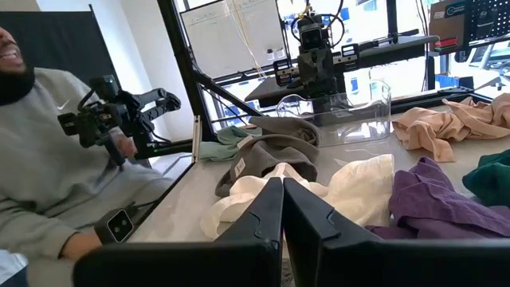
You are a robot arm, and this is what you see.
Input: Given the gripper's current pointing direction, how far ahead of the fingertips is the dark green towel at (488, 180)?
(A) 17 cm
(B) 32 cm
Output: A
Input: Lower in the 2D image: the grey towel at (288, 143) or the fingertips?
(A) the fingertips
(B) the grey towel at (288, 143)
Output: A
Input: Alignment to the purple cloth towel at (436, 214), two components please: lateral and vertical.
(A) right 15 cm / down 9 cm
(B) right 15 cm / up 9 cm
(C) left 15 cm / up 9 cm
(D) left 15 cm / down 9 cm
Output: A
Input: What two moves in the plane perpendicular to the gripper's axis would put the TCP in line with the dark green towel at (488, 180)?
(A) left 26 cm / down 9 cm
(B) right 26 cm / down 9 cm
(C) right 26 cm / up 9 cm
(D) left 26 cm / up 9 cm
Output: B
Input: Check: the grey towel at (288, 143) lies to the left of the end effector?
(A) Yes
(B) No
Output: B
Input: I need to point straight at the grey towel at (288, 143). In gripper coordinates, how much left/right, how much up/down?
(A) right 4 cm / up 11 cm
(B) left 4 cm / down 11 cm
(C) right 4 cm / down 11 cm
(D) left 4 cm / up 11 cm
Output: C
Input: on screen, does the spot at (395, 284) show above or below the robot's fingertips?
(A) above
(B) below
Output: B
